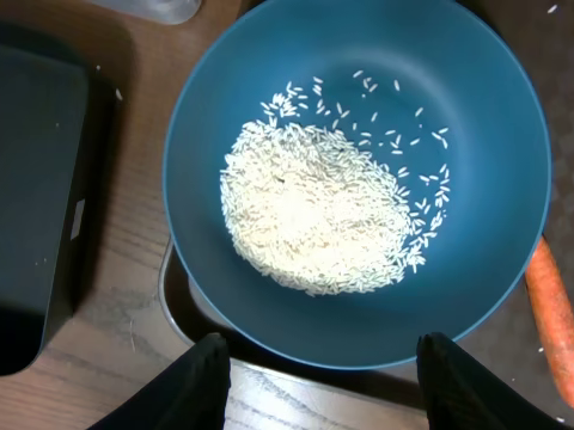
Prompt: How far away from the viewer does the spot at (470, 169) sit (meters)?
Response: 0.230 meters

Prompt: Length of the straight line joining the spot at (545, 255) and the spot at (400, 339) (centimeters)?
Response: 11.0 centimeters

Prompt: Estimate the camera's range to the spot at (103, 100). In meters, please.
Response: 0.226 meters

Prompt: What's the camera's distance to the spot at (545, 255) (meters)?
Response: 0.231 meters

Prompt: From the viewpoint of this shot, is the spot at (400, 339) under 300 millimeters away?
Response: yes

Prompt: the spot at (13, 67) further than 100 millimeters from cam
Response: yes

